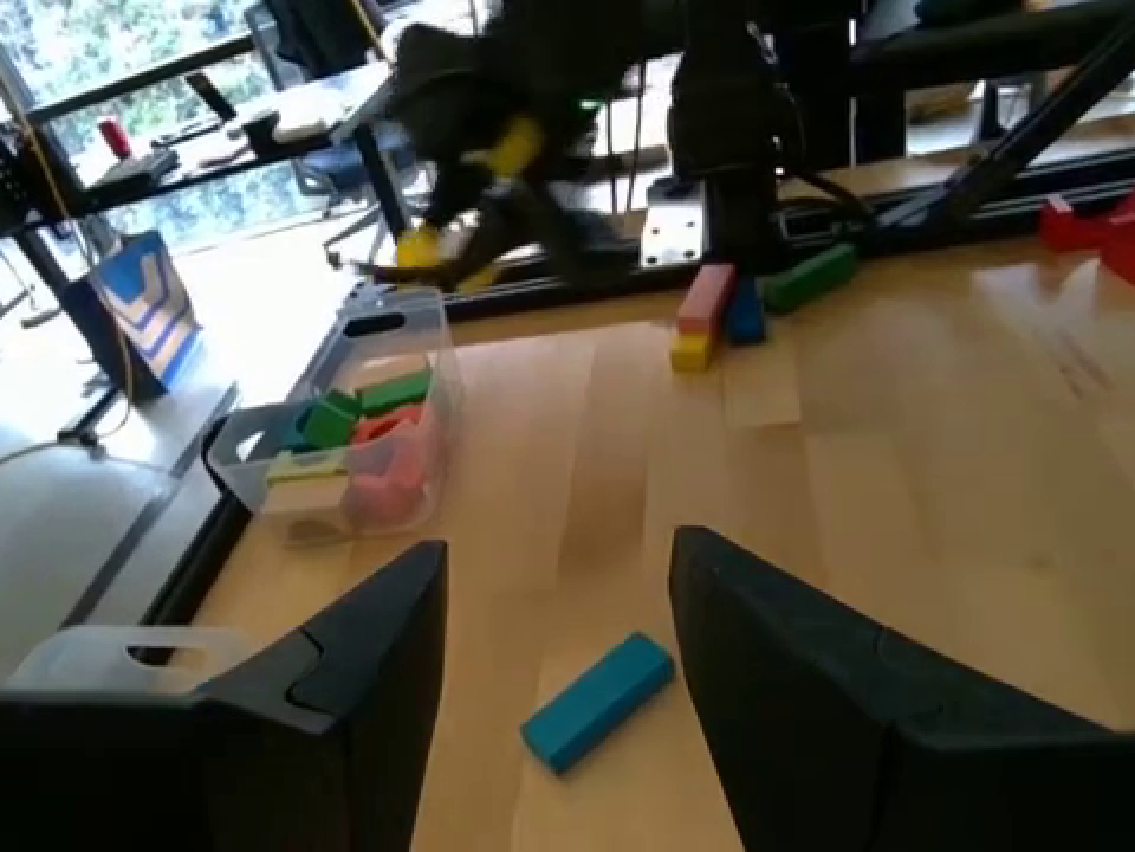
What's the overall length of the blue block at pixel (599, 696)? Maybe 8 cm.
Set the gripper width for the blue block at pixel (599, 696): how wide is it? roughly 3 cm
